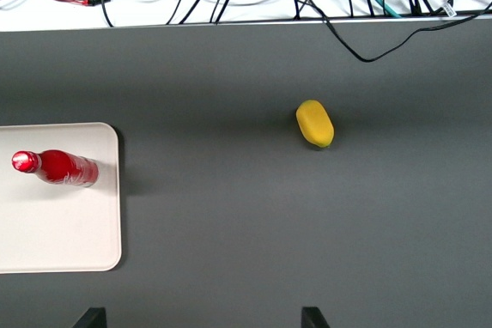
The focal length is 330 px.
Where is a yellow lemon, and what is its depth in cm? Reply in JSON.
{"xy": [315, 123], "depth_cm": 55.2}
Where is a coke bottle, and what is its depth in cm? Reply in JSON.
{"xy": [56, 167], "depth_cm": 46.8}
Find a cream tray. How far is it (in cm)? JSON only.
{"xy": [20, 229], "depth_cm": 60.0}
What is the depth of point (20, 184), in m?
0.601
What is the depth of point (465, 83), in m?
0.597
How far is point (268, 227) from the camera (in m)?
0.597
